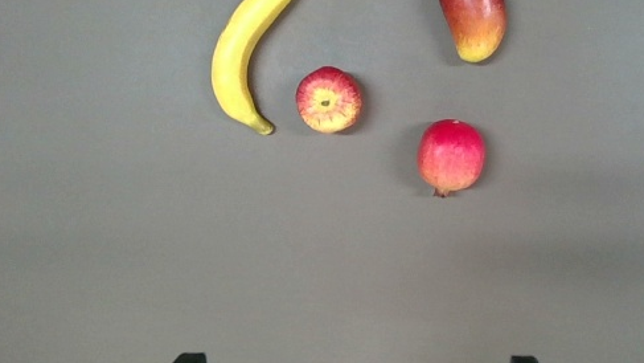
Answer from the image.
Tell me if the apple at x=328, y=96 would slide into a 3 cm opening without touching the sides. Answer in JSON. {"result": false}
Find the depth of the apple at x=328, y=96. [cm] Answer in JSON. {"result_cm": 55.5}
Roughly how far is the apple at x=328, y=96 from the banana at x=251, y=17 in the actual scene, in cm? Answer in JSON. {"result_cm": 12.7}
